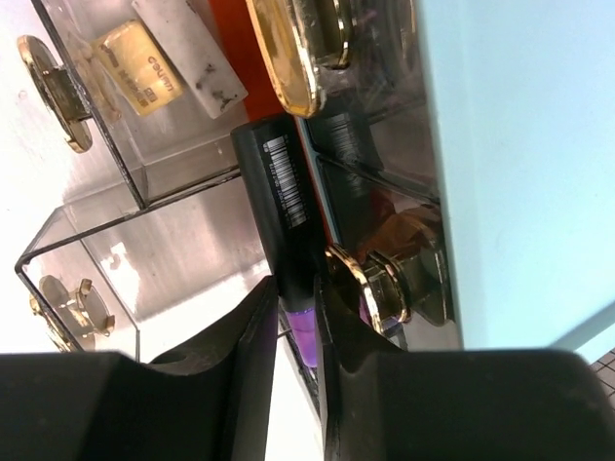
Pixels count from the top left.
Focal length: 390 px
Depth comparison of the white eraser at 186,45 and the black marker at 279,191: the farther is the white eraser.
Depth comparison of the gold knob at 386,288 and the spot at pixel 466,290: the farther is the gold knob at 386,288.
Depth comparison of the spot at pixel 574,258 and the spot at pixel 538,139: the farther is the spot at pixel 574,258.
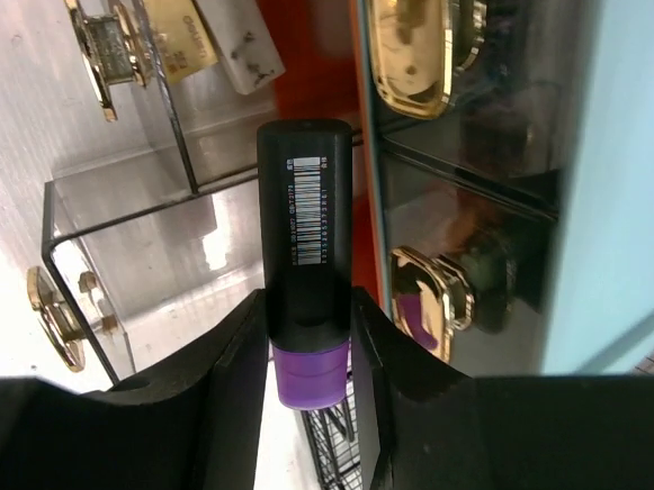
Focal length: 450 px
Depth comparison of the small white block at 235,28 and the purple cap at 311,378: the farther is the small white block.
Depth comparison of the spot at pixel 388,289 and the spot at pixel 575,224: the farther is the spot at pixel 388,289.
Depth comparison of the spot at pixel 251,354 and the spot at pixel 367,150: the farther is the spot at pixel 367,150.
